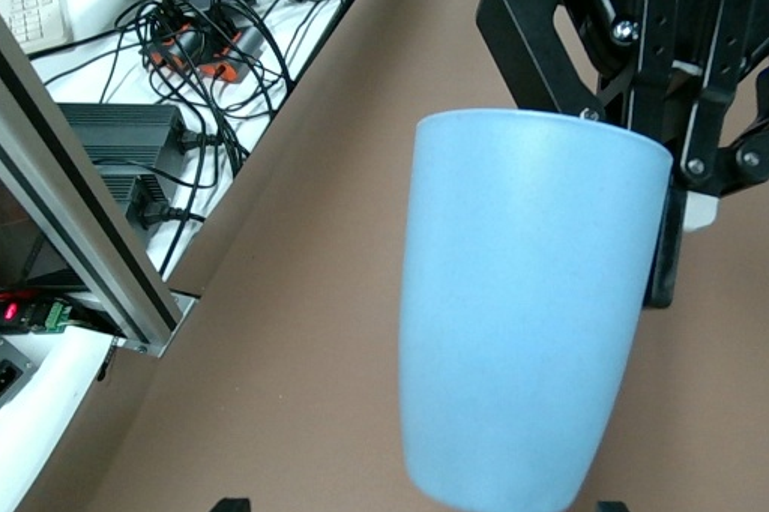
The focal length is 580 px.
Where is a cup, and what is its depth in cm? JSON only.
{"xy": [518, 316], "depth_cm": 15.8}
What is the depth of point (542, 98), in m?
0.181
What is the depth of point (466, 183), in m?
0.159
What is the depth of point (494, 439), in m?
0.168
